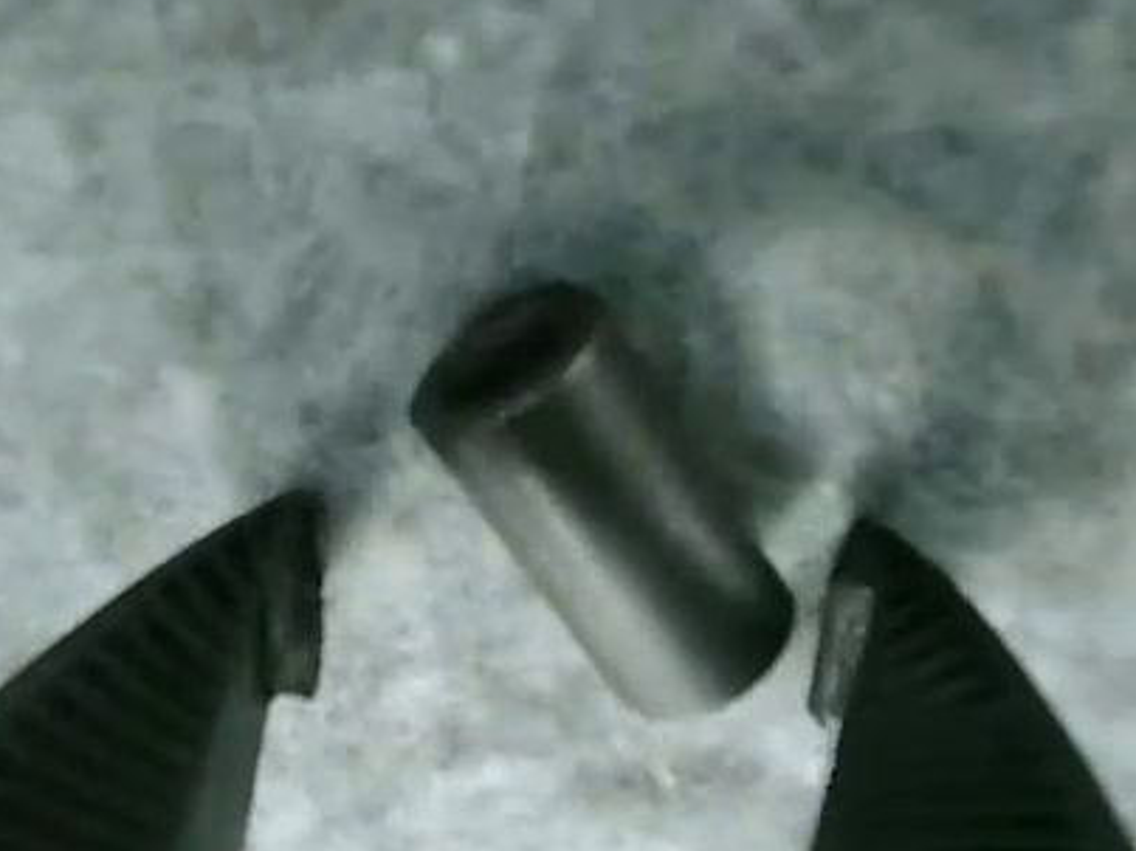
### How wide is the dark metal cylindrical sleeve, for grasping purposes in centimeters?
1.8 centimeters

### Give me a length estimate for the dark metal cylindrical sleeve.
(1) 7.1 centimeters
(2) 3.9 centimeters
(2)

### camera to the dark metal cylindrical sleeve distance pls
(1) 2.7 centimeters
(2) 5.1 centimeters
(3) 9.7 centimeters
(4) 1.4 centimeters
(3)

